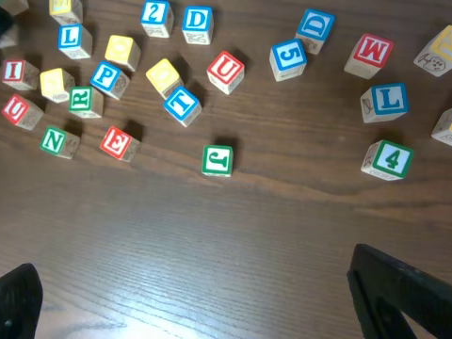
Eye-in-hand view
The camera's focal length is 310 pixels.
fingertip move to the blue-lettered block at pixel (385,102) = Right 19.5 centimetres; up 0.7 centimetres; forward 22.5 centimetres
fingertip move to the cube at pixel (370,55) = Right 18.5 centimetres; up 4.8 centimetres; forward 25.3 centimetres
